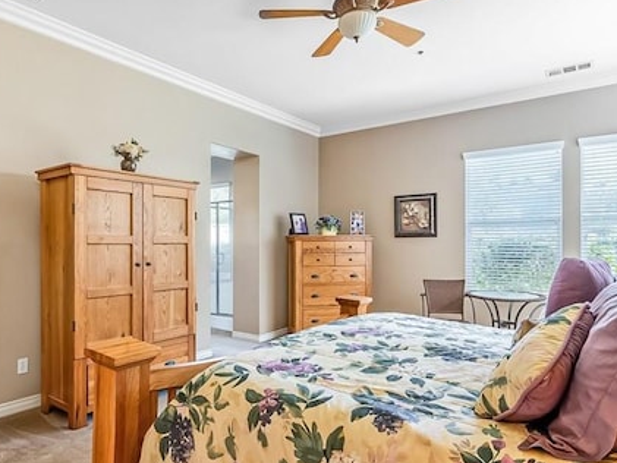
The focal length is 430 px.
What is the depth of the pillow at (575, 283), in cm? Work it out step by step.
Opposite edges: (546, 302), (614, 279)
True size ≈ 30.7 cm
Size in the image = √((614 - 546)² + (302 - 279)²) = 72 px
Depth = focal length × true size / size in the image = 430 × 30.7 / 72 = 183.3 cm
